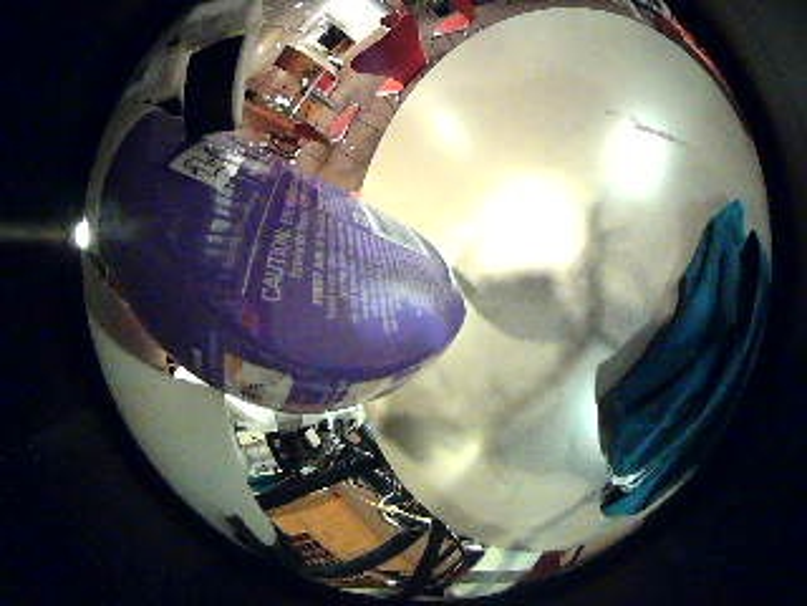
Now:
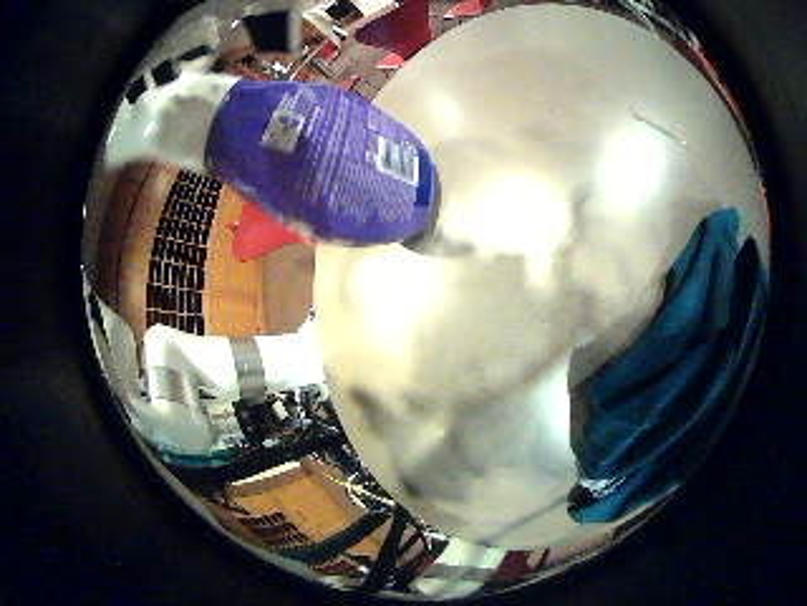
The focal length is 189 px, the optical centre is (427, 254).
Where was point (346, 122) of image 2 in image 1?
moved
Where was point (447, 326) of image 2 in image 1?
[476, 350]
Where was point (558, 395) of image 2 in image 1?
[585, 403]
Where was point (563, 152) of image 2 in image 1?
[570, 169]
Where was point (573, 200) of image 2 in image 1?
[585, 217]
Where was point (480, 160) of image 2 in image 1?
[491, 186]
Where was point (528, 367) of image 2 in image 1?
[555, 381]
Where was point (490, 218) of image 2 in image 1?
[507, 244]
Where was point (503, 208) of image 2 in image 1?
[518, 233]
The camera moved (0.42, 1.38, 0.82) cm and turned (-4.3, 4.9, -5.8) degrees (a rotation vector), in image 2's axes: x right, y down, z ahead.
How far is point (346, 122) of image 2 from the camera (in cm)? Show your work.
Match in image 1: it moved, so can't triangulate
Depth by eye ≈ 10.1 cm
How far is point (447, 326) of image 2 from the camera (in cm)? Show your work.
Match in image 1: (476, 350)
Lens distortion: too large to triangulate
Depth by eye ≈ 13.5 cm
